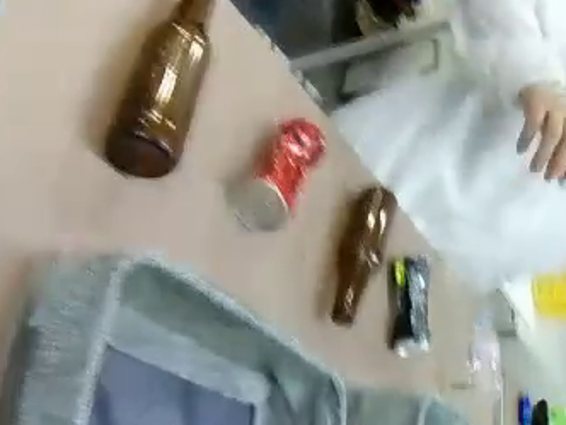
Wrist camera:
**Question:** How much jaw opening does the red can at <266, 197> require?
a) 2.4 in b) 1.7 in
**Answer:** b

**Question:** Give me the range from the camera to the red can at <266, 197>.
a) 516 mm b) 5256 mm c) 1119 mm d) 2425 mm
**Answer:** a

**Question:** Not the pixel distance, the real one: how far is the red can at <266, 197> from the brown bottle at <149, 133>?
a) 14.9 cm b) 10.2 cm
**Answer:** a

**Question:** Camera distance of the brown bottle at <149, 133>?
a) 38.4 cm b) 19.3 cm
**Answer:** a

